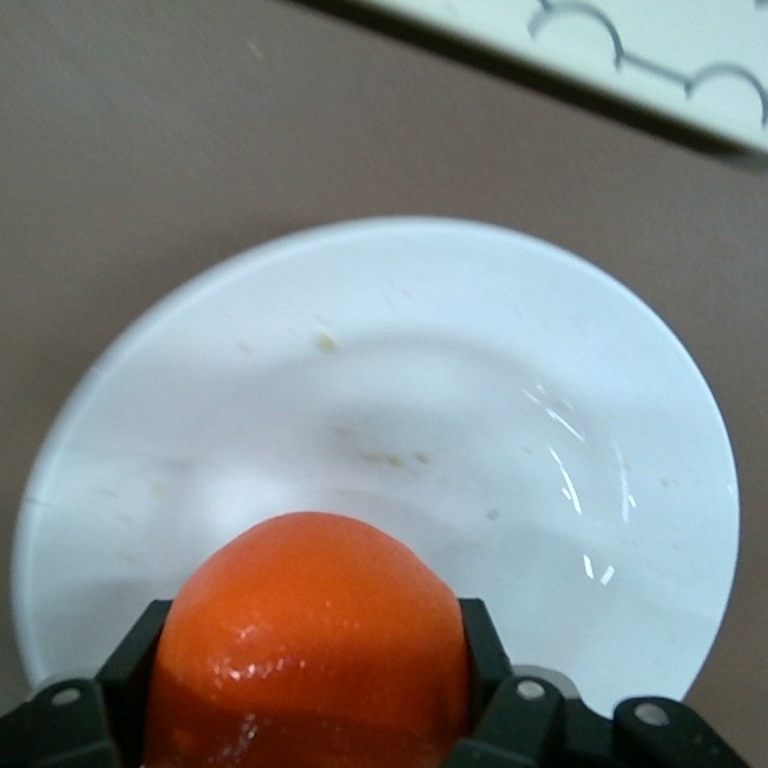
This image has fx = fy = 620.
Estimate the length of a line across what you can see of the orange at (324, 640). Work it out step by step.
Real span ≈ 6.3 cm
Endpoints: (160, 640), (464, 640)
Span in the image = 464 − 160 = 304 px
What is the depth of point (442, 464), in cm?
20.1
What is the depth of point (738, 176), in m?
0.21
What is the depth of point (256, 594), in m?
0.12
